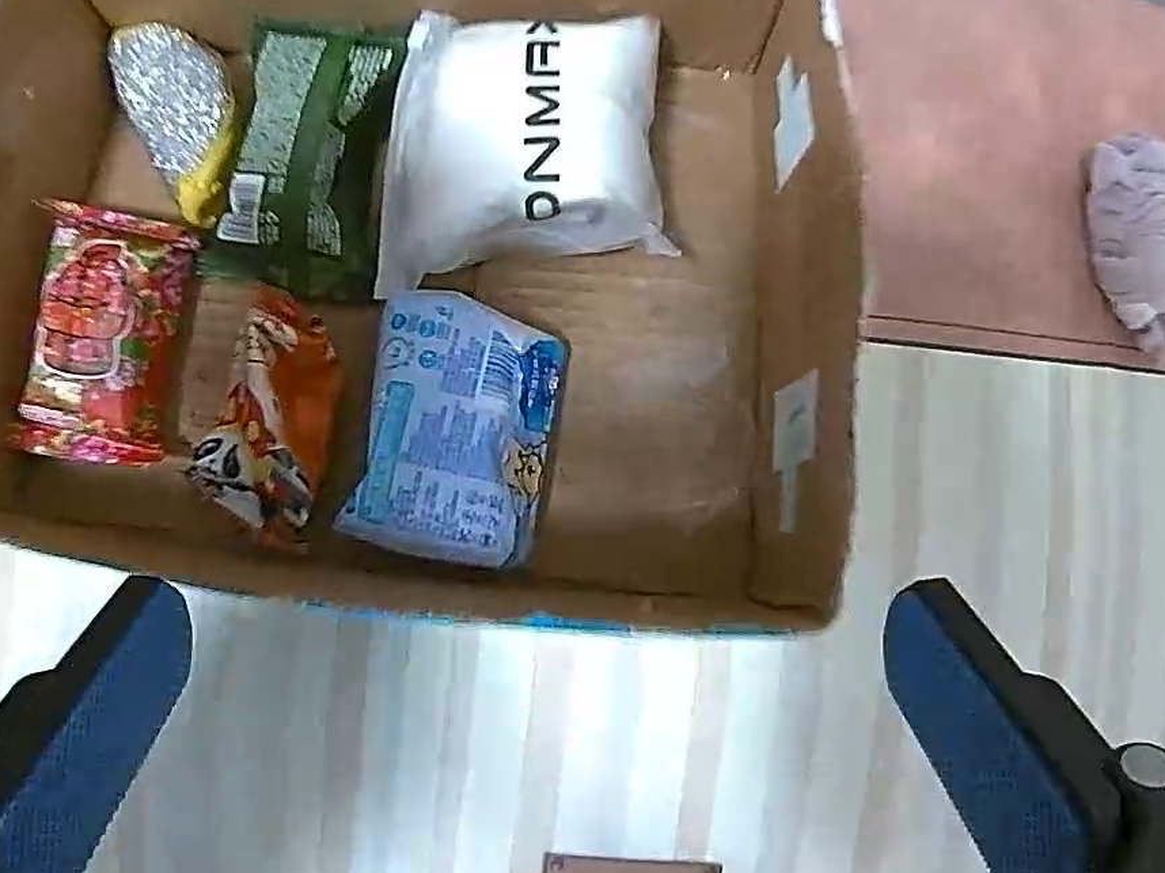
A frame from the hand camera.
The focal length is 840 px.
Sliding the white pouch at (x=541, y=136) over to the red pack at (x=93, y=333) would move it in the image in this vertical direction: down.
In this shot, the vertical image direction of the green pack at (x=310, y=156) with respect to the blue pack at (x=459, y=435) is up.
In the photo, the cardboard box at (x=799, y=292) appears, relative to the silver-yellow pouch at (x=174, y=95), more to the right.
